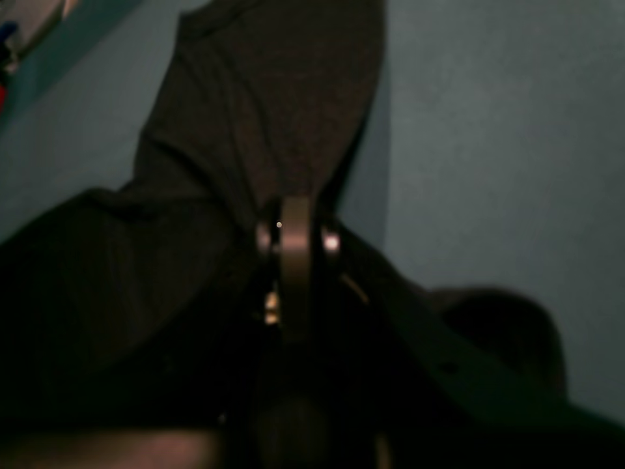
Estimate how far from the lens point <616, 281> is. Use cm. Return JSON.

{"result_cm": 11.0}

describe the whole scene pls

A dark brown-black piece of fabric is spread in folds over a plain grey-blue surface. The lower part of the view is very dark and blurry, with a gripper-like shape and some small shiny spots near the middle. A bit of something red shows at the left edge.

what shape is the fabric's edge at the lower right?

rounded, like a curved hump

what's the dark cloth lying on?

The dark cloth is lying on a flat grey-blue surface.

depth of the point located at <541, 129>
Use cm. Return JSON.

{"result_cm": 12.8}

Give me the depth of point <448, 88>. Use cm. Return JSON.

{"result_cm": 15.0}

